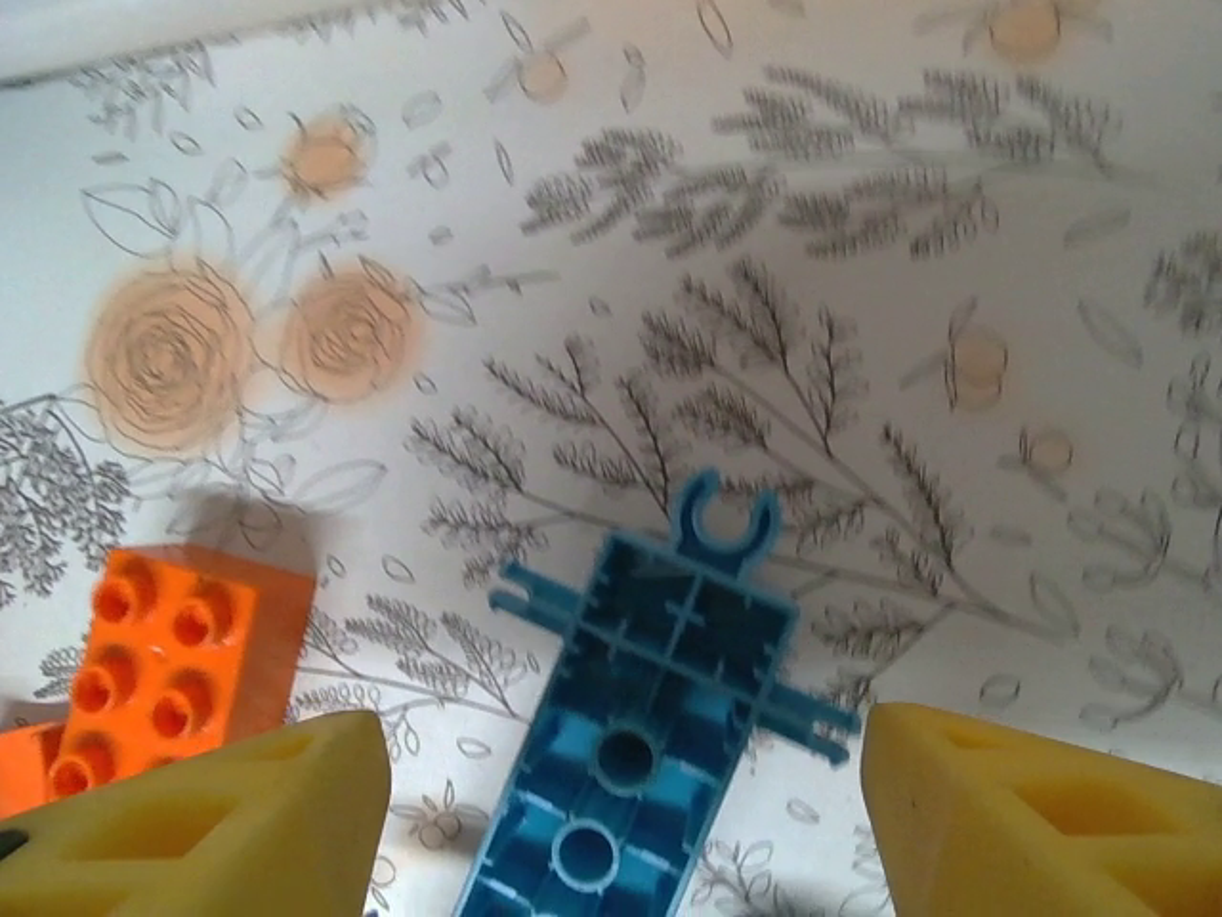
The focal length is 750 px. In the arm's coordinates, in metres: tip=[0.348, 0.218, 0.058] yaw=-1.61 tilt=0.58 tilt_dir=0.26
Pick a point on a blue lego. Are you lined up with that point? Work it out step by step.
Blue lego: at (663, 682)
Where the gripper would land: (653, 702)
Error right in the picture: about 0.002 m
Error up in the picture: about 0.002 m
Picture right, in the arm's axes = (cos(yaw), sin(yaw)) = (cos(-1.61), sin(-1.61)) = (-0.039, -0.999)
Picture up, in the arm's axes = (-sin(yaw), cos(yaw)) = (0.999, -0.039)
Move = error right * picture right + error up * picture up = 0.002 * (-0.039, -0.999) + 0.002 * (0.999, -0.039) = (0.002, -0.002) m
New position = tip + move = (0.348, 0.218) + (0.002, -0.002) = (0.350, 0.216) m
Distance to move = sqrt(0.002^2 + (-0.002)^2) = 0.003 m
Lined up (within 0.02 m)? 0.003 < 0.02, so yes
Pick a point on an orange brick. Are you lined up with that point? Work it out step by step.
Orange brick: at (197, 631)
Where the gripper would land: (653, 702)
Error right in the picture: about -0.081 m
Error up in the picture: about 0.010 m
Picture right, in the arm's axes = (cos(yaw), sin(yaw)) = (cos(-1.61), sin(-1.61)) = (-0.039, -0.999)
Picture up, in the arm's axes = (-sin(yaw), cos(yaw)) = (0.999, -0.039)
Move = error right * picture right + error up * picture up = -0.081 * (-0.039, -0.999) + 0.010 * (0.999, -0.039) = (0.013, 0.081) m
New position = tip + move = (0.348, 0.218) + (0.013, 0.081) = (0.361, 0.299) m
Distance to move = sqrt(0.013^2 + 0.081^2) = 0.082 m
Lined up (within 0.02 m)? 0.082 >= 0.02, so no
